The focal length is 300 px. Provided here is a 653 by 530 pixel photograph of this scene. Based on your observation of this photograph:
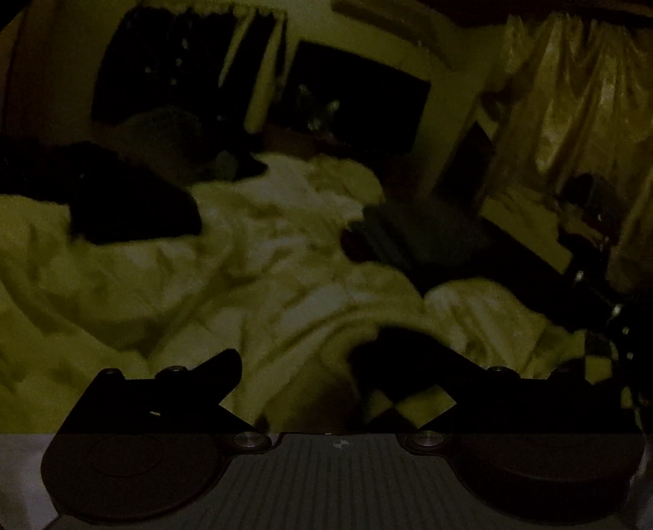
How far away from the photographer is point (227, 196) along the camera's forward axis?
0.505 m

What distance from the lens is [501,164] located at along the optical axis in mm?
1699

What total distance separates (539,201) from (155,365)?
60.30 inches

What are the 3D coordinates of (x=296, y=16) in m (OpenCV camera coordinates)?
(-0.306, -1.894, 1.603)

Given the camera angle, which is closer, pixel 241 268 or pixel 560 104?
pixel 241 268

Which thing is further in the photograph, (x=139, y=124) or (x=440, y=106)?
(x=440, y=106)

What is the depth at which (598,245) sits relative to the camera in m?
0.903

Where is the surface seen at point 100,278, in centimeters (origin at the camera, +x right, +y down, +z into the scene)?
(-24.3, 0.1, 24.3)

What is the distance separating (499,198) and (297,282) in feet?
4.228

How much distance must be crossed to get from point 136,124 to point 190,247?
0.496m

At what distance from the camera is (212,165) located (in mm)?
750

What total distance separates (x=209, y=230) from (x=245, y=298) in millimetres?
127

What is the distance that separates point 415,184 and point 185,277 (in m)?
2.306

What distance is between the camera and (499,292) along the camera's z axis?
0.509 meters

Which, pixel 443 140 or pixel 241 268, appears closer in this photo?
pixel 241 268

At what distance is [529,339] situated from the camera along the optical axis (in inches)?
15.84

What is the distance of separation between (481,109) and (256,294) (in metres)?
2.329

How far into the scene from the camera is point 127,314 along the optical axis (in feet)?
0.780

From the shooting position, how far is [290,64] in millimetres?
1657

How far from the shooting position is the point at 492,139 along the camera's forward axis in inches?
71.24

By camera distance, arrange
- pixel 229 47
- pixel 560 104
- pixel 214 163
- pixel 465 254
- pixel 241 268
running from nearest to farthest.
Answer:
pixel 241 268, pixel 465 254, pixel 214 163, pixel 560 104, pixel 229 47

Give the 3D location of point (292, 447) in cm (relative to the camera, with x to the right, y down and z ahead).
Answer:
(-1.1, 4.0, 6.3)

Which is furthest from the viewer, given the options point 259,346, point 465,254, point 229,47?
point 229,47
